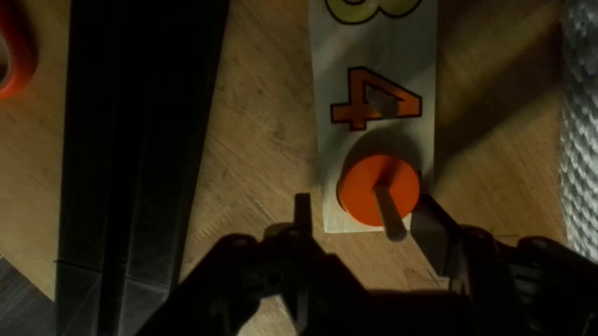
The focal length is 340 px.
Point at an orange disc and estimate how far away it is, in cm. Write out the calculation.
Pixel: (380, 169)
Endpoints: (341, 204), (417, 175)
Size in the image = √((417 - 341)² + (204 - 175)²) = 81 px
Real size ≈ 3.8 cm
Depth = focal length · real size / size in the image = 340 · 3.8 / 81 = 16.0 cm
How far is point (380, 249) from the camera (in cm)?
18.8
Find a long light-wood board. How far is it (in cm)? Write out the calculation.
Pixel: (372, 34)
Endpoints: (316, 116), (434, 116)
Size in the image = 434 - 316 = 118 px
Real size ≈ 5.5 cm
Depth = focal length · real size / size in the image = 340 · 5.5 / 118 = 15.8 cm
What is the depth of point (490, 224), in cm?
17.8
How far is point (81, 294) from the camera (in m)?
0.196
